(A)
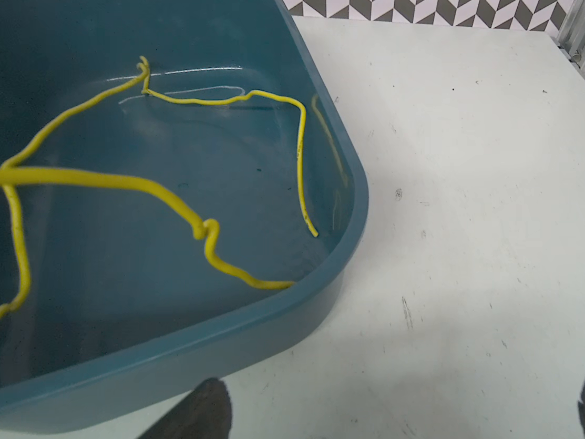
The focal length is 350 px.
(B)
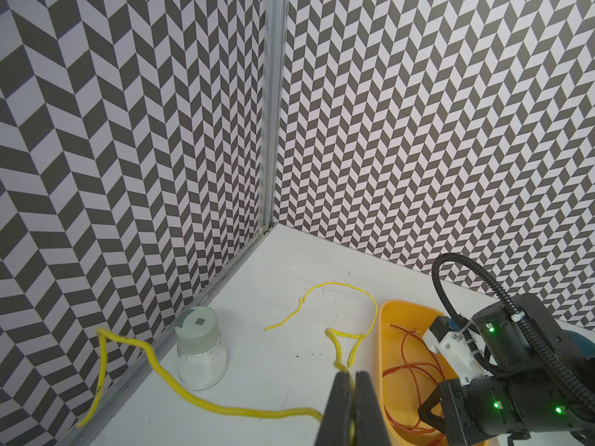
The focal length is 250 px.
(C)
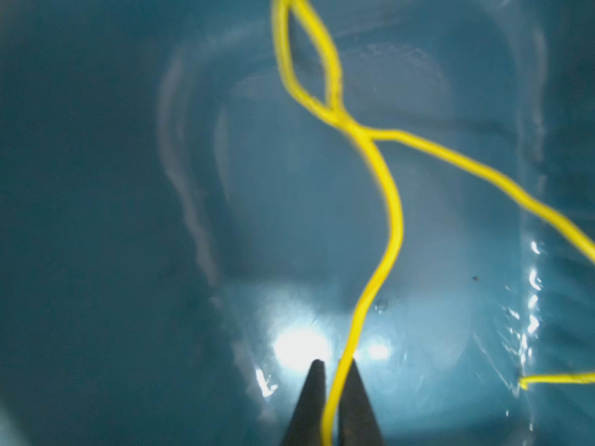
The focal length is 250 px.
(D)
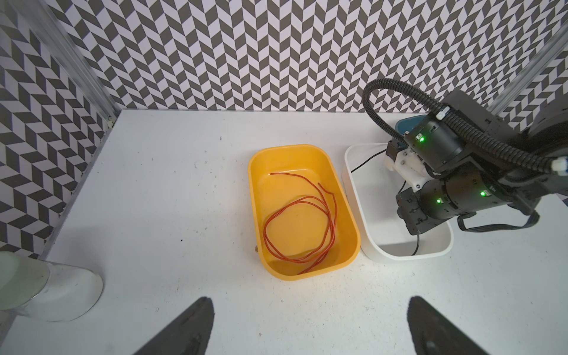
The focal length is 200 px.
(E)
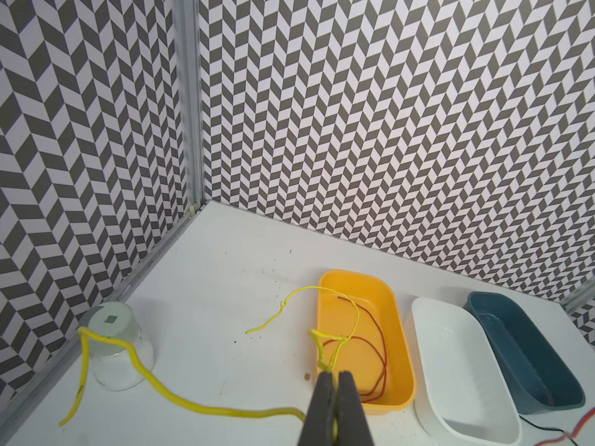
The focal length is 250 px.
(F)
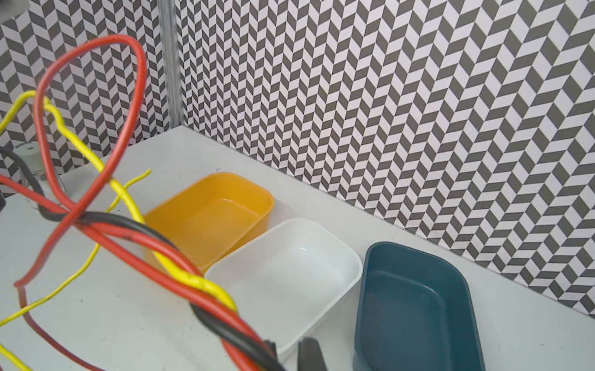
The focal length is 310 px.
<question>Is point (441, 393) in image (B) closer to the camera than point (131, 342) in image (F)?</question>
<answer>Yes</answer>
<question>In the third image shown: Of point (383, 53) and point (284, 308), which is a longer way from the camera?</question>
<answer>Point (284, 308)</answer>
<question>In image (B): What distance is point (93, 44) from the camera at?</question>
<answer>31.1 centimeters</answer>
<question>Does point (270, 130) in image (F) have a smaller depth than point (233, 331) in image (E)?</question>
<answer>No</answer>
